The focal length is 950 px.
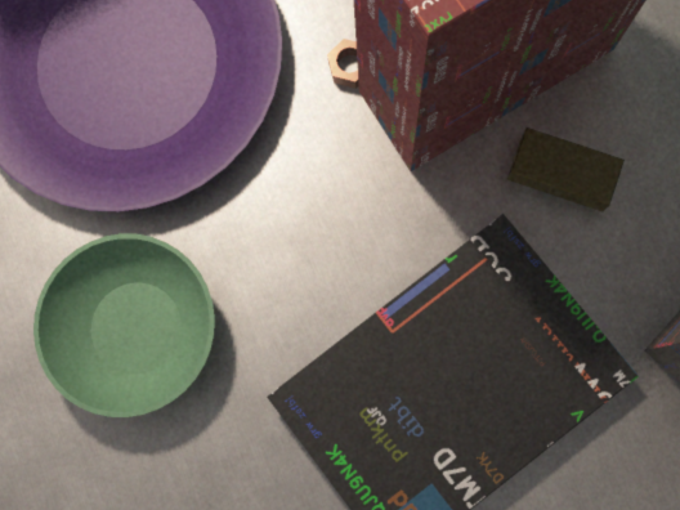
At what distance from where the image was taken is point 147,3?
0.619m

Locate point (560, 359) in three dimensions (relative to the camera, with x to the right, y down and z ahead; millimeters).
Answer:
(129, 61, 556)

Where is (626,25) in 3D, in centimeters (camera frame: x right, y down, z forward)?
(16.8, -13.5, 56.0)

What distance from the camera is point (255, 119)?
584mm

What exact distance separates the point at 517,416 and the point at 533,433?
13 millimetres

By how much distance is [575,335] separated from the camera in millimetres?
558

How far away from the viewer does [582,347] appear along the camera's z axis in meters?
0.557

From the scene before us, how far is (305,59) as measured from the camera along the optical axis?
0.613m

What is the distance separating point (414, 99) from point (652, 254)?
8.11 inches

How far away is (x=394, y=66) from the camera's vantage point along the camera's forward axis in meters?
0.468

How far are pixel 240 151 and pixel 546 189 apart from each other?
0.623ft

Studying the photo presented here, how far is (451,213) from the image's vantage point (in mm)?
592

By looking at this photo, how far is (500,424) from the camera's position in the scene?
1.810 feet

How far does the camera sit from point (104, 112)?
60.8cm

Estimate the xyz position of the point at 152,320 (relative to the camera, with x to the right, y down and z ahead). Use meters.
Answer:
(-0.116, 0.040, 0.585)
